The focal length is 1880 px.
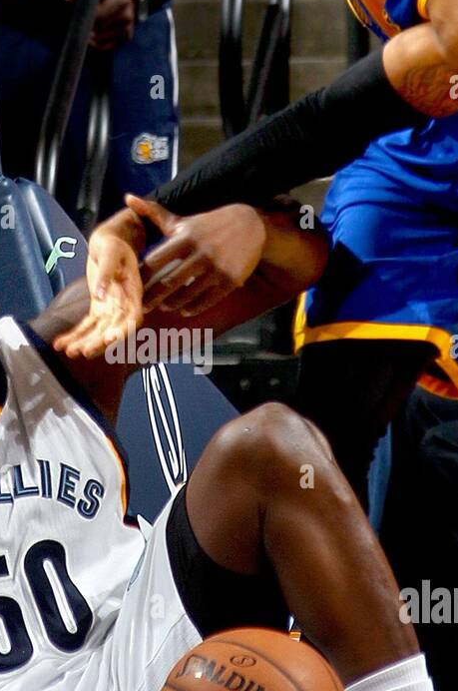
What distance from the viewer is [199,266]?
2.70 metres

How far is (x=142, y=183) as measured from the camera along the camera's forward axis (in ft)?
14.3

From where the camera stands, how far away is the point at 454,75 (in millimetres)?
2614

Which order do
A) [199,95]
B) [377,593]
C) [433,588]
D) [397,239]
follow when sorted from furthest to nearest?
[199,95]
[433,588]
[397,239]
[377,593]

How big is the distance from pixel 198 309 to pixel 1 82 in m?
1.72

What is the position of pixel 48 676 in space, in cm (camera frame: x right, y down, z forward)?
(-24, 44, 250)

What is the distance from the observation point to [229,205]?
274 cm

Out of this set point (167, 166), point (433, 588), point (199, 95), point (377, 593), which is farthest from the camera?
point (199, 95)

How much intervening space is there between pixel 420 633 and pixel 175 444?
624mm

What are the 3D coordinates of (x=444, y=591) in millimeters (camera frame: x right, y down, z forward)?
(416, 475, 3640)

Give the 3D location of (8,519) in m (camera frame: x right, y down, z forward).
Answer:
(-0.30, 0.24, 2.57)

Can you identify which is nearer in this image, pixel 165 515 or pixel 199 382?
pixel 165 515

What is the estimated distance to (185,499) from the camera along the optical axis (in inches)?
96.5

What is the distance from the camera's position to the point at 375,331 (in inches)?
114

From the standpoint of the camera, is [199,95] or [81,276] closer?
[81,276]

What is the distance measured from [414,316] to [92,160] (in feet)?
3.95

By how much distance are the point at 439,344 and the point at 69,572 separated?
2.38 feet

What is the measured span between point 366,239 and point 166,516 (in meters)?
0.66

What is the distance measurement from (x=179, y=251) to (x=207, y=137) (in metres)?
3.12

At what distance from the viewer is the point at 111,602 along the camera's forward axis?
259 cm

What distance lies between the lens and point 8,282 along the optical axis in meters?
3.27

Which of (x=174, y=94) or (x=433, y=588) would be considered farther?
(x=174, y=94)

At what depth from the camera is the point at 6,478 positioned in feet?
8.49
